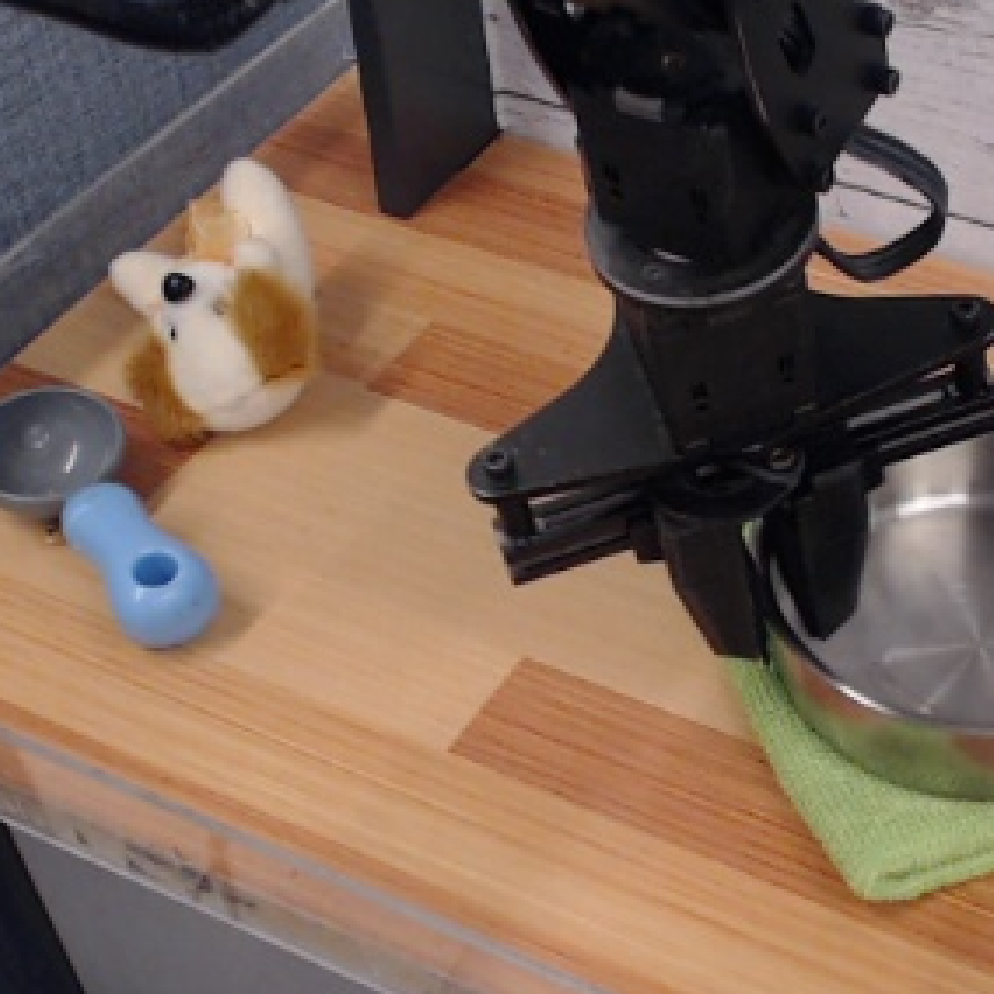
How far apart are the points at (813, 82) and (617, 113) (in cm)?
3.1
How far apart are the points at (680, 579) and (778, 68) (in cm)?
12.0
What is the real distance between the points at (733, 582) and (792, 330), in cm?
6.2
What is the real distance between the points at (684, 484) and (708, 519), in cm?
0.8
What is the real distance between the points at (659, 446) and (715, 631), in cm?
5.1
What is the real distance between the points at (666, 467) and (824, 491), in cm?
3.2
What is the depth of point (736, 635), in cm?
43.0
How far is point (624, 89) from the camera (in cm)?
33.0
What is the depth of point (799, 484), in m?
0.415
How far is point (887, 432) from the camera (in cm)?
41.2
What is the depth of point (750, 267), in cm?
35.1
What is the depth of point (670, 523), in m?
0.398
